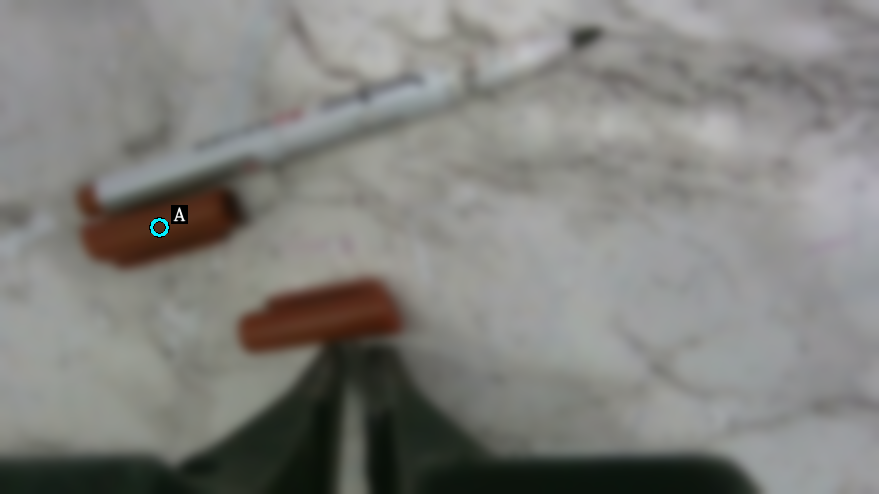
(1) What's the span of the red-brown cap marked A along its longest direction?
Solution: around 4.2 cm
